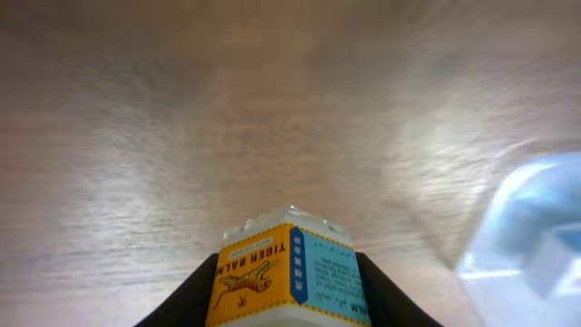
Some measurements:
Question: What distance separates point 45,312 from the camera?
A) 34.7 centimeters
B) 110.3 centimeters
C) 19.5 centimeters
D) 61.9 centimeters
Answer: C

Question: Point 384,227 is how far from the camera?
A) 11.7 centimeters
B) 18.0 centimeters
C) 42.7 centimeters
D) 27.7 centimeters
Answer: B

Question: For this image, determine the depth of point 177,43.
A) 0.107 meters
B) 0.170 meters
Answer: A

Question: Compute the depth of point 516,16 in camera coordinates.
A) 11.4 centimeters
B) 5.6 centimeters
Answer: A

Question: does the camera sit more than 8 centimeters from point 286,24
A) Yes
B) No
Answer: A

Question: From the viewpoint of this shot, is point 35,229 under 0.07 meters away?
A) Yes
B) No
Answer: B

